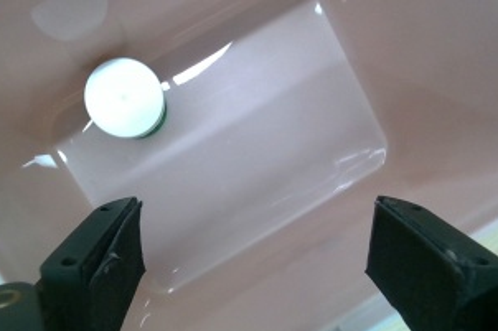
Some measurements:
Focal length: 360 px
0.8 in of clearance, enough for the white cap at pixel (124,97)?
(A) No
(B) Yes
A
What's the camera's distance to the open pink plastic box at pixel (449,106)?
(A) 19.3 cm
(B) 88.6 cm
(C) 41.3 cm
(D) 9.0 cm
A
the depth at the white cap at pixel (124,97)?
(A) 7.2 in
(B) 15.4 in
A
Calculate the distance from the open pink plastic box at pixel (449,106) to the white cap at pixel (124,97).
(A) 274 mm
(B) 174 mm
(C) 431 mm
B
